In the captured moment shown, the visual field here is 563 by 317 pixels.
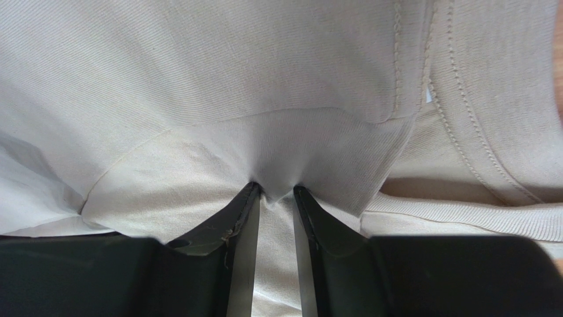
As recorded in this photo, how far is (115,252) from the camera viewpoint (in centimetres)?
3.3

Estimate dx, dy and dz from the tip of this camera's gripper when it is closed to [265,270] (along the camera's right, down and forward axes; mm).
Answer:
(-7, 49, 16)

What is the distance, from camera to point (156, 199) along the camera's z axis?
164 mm

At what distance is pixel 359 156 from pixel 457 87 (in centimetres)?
4.2

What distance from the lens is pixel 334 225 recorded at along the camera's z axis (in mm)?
89

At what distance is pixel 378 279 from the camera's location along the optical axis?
0.107 ft

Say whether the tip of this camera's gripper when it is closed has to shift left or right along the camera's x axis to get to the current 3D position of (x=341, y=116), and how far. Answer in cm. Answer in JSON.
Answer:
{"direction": "right", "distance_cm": 2.4}

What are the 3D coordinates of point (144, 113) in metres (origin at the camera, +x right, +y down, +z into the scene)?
(-0.058, -0.019, 0.123)

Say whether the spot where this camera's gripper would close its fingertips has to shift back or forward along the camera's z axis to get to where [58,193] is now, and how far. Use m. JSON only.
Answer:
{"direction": "forward", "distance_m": 0.065}

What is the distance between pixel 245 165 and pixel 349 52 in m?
0.070

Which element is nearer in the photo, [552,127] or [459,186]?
[552,127]

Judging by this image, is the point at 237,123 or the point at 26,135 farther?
the point at 26,135

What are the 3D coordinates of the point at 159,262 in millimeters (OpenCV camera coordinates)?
(-15, 13, 36)

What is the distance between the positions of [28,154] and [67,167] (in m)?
0.027

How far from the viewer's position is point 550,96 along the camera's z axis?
0.083 m

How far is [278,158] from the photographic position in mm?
125

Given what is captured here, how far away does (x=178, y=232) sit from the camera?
0.571 ft

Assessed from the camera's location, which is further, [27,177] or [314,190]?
[27,177]

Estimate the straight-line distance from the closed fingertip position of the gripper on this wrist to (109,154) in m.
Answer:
0.093

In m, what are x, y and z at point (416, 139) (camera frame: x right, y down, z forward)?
(0.052, -0.007, 0.105)

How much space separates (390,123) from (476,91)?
27 mm

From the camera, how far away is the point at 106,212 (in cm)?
18.1

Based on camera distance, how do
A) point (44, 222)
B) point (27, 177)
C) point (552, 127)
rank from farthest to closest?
1. point (44, 222)
2. point (27, 177)
3. point (552, 127)

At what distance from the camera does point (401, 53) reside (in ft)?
0.271

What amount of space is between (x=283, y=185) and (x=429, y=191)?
2.55 inches

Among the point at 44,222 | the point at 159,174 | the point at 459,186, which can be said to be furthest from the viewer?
the point at 44,222
